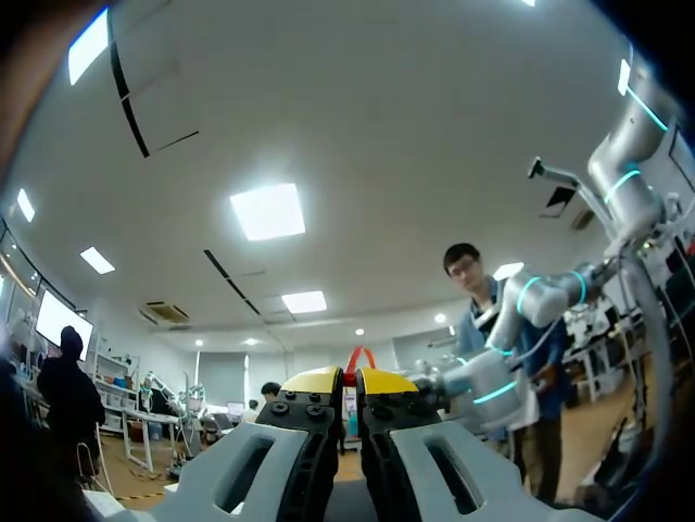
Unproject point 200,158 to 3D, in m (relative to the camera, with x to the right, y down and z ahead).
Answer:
(-1.170, -0.850, 1.332)

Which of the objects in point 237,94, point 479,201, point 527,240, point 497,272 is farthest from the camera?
point 497,272

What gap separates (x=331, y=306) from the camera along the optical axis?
368.8 centimetres

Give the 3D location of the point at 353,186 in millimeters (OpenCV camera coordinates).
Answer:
(7, -702, 1876)

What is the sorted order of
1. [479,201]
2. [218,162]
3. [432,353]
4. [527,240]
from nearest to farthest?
[218,162], [479,201], [527,240], [432,353]

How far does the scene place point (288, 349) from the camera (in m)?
4.94

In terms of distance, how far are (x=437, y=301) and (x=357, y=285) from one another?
1.91m

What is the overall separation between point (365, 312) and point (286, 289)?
5.257ft

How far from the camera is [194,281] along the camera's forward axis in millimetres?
2550

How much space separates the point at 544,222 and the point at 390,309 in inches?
123.48

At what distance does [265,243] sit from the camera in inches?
89.45

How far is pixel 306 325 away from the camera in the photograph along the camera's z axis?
12.907 ft

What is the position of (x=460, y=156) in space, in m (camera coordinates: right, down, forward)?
(0.946, -0.986, 1.678)

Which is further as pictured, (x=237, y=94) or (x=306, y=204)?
(x=306, y=204)

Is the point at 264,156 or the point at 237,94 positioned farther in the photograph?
the point at 264,156

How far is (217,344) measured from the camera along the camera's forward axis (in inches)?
168.18

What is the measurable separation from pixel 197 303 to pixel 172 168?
2.44m

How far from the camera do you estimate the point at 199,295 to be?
2.85 m

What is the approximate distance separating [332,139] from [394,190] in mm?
756

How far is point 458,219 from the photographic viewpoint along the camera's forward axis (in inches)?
94.17

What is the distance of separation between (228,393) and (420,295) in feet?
15.78

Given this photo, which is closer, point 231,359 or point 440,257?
point 440,257

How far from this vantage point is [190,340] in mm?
4023
